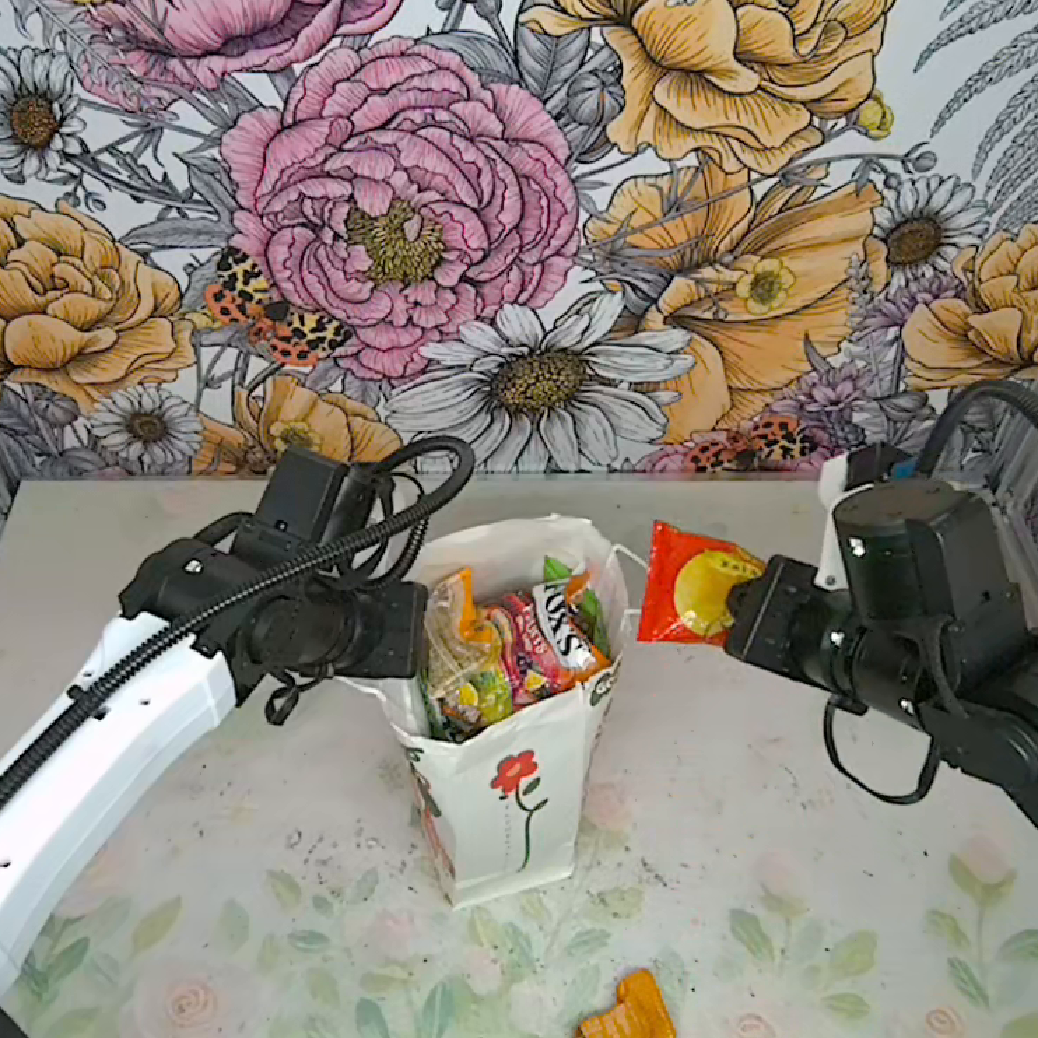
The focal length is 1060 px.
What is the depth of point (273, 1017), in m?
0.849
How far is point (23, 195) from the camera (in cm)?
98.8
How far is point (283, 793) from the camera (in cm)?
97.9
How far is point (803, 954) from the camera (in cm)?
88.9
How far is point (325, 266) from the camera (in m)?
1.050
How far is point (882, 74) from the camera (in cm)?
92.2
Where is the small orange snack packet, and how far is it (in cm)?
(638, 1027), 83.8 cm
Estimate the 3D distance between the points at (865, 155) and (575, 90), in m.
0.283
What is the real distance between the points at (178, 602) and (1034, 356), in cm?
101.4
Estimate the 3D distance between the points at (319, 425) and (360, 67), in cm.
40.7
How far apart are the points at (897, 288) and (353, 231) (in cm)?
55.4
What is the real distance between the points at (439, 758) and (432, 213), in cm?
55.2
